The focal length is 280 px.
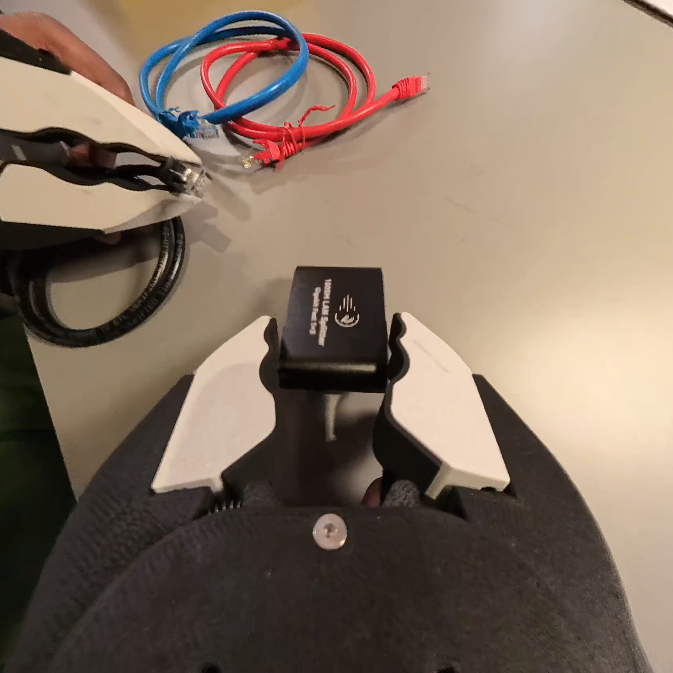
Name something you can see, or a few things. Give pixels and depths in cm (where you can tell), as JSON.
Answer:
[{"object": "coiled blue cord", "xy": [225, 73]}, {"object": "coiled red cord", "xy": [327, 109]}, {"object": "beige table", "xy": [510, 255], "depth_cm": 18.5}, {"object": "black switch", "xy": [335, 302], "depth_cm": 14.8}]

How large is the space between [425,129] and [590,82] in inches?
5.79

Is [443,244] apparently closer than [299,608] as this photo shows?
No

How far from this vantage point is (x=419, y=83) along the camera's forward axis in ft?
0.724

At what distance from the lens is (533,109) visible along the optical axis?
22.5cm

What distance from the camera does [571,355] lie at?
0.163 metres

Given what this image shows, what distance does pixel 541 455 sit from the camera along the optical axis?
6.7 centimetres

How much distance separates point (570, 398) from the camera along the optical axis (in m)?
0.155

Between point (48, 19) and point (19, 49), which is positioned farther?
point (48, 19)

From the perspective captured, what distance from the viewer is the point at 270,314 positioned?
0.579ft

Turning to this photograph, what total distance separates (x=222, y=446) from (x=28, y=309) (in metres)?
0.205

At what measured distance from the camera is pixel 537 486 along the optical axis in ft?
0.198

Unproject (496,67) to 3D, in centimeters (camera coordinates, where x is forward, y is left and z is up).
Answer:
(24.2, -13.7, 23.1)

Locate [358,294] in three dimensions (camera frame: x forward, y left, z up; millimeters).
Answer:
(151, -12, 23)

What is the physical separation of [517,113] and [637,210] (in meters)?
0.114

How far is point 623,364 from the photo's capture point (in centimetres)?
16.0

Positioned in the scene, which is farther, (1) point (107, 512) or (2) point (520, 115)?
(2) point (520, 115)

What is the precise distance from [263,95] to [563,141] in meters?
0.225
